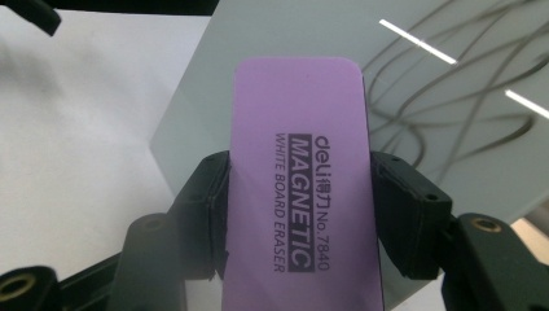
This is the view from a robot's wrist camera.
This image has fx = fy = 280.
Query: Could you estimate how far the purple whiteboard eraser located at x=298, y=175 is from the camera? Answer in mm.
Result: 83mm, roughly.
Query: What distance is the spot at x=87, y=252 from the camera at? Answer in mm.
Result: Approximately 187mm.
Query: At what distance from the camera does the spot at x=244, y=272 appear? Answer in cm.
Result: About 7.6cm from the camera.
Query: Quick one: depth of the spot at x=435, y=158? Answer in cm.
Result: 11.5cm.
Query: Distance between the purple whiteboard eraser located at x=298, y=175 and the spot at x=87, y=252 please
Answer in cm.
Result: Roughly 17.8cm.
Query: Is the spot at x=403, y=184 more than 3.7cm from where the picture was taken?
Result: yes
